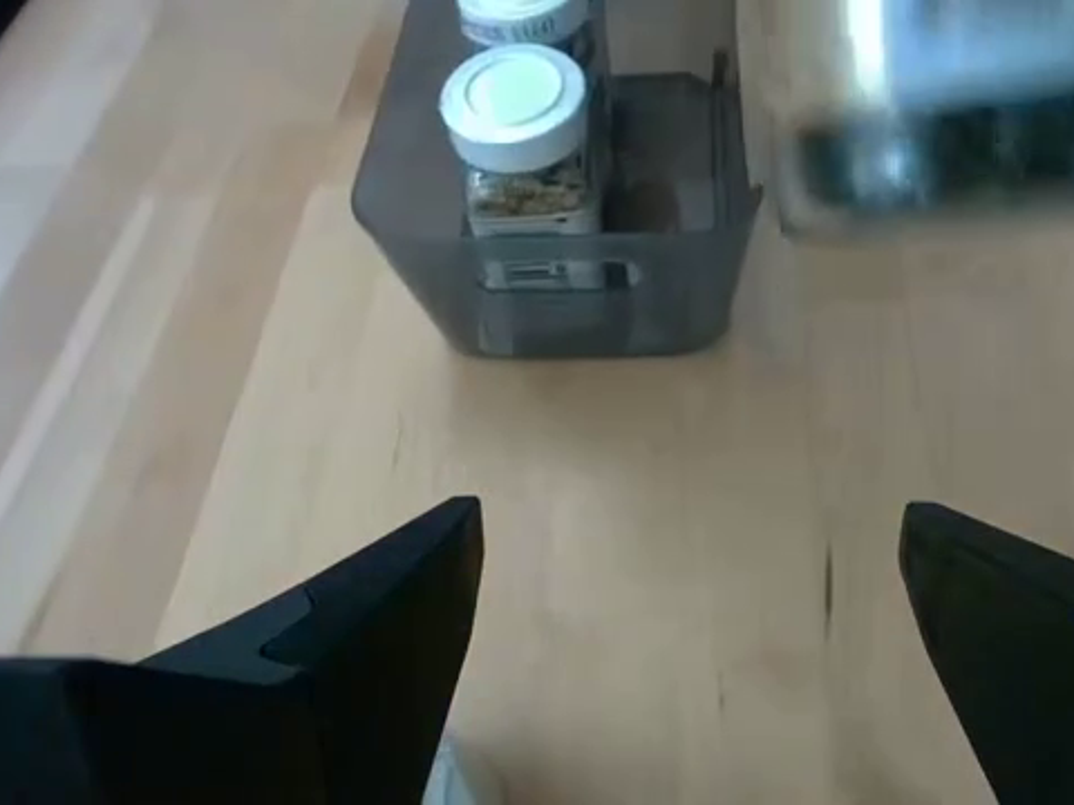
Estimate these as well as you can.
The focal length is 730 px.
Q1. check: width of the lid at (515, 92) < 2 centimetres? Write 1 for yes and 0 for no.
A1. 0

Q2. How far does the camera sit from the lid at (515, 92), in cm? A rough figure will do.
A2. 22 centimetres.

